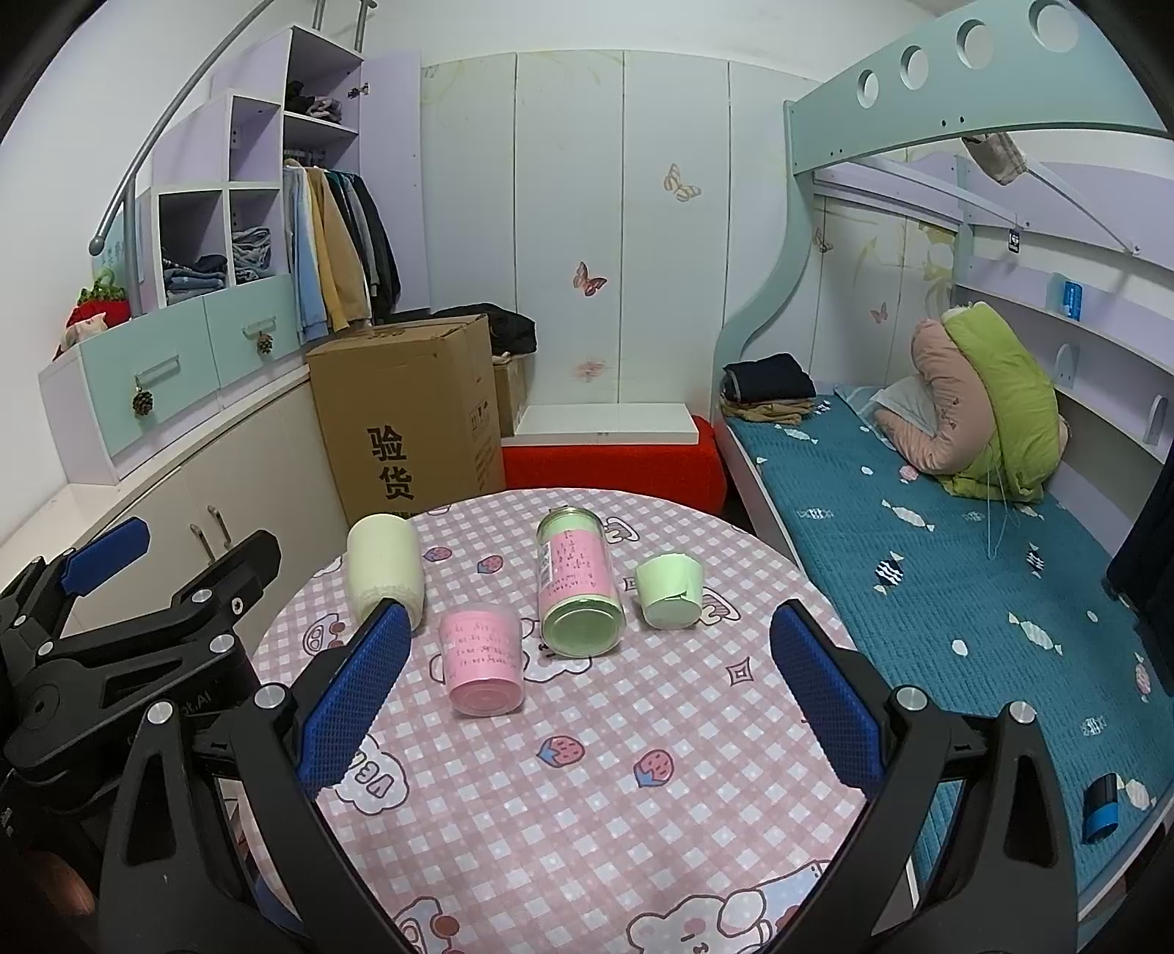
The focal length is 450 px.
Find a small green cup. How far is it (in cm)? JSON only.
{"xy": [668, 591], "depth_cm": 35.4}
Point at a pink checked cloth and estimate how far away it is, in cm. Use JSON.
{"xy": [588, 808], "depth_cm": 23.7}
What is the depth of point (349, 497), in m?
1.22
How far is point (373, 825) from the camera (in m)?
0.21
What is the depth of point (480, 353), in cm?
121.1
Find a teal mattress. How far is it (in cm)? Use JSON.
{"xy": [916, 551], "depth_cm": 84.4}
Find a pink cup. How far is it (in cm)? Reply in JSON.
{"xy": [483, 657], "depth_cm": 29.3}
